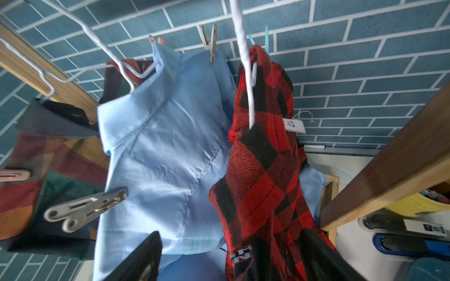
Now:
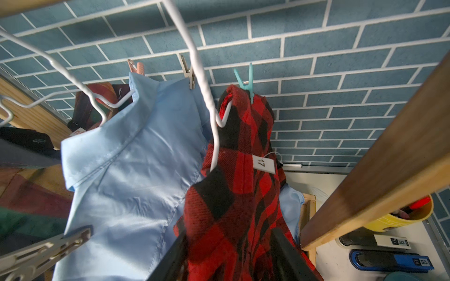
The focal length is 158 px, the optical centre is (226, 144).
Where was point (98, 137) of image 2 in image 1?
[129, 104]
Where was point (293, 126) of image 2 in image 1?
[318, 103]
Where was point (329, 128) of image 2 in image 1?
[360, 105]
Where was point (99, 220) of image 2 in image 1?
[133, 183]
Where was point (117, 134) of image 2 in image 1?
[145, 103]
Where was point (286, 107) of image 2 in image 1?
[311, 81]
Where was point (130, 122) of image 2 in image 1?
[156, 91]
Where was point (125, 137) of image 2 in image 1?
[152, 106]
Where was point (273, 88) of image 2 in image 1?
[299, 60]
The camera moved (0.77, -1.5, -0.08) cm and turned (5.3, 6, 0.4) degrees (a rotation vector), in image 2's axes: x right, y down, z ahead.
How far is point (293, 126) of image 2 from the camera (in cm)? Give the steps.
In image 1: (318, 103)
Lens distortion: small
Without the rotation = (318, 103) rotated by (-5.3, -6, -0.4) degrees = (295, 119)
Parallax in y = 119 - 126 = -7 px, too small to triangulate
Estimated depth ≈ 45.6 cm
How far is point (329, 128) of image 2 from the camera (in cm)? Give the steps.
In image 1: (360, 105)
Lens distortion: small
Without the rotation = (360, 105) rotated by (-5.3, -6, -0.4) degrees = (332, 122)
Parallax in y = 122 - 128 = -6 px, too small to triangulate
Estimated depth ≈ 44.2 cm
